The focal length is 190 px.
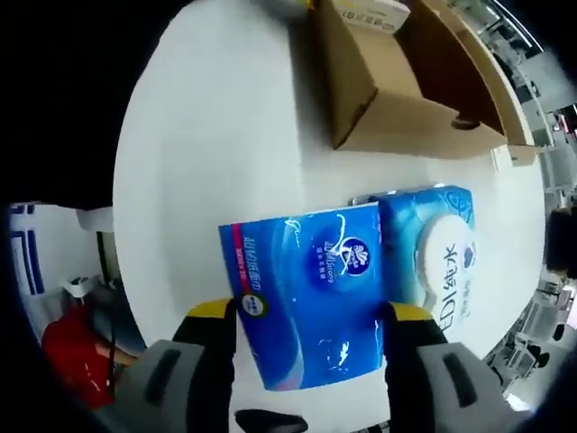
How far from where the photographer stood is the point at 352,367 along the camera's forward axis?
3.63 inches

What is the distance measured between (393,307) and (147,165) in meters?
0.229

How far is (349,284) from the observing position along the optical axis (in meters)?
0.086

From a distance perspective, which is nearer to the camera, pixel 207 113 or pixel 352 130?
pixel 352 130

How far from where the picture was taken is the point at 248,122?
12.9 centimetres

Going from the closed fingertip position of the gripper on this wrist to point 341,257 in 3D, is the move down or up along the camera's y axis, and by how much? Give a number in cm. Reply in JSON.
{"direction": "up", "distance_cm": 3.8}

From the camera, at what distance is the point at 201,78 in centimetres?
12.1

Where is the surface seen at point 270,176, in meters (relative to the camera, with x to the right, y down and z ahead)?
(-0.023, -0.032, 0.134)

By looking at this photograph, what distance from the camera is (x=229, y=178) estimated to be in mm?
135

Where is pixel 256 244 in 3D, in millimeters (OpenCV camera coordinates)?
(-21, 11, 84)

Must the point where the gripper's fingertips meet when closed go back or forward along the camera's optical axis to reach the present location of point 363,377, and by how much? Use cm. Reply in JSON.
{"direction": "forward", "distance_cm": 3.5}

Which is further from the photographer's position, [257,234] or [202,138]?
[202,138]

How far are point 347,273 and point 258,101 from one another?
0.138m

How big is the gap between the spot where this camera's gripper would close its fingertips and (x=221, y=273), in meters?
0.082

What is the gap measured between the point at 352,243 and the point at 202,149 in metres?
0.133

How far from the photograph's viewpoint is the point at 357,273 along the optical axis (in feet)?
0.280

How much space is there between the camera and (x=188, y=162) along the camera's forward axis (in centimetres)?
13.3

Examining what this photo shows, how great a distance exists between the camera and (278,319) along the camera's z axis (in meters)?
0.086

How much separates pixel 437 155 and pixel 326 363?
17.5 cm

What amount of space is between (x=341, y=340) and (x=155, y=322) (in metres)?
0.225

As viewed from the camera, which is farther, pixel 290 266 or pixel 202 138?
pixel 202 138

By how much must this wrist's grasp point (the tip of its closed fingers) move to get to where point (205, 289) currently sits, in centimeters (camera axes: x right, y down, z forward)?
(-10.0, 0.7, 2.0)

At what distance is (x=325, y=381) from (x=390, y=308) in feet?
0.221

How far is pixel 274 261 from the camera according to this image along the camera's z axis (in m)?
0.084

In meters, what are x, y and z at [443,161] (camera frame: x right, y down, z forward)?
(0.127, -0.053, 0.131)
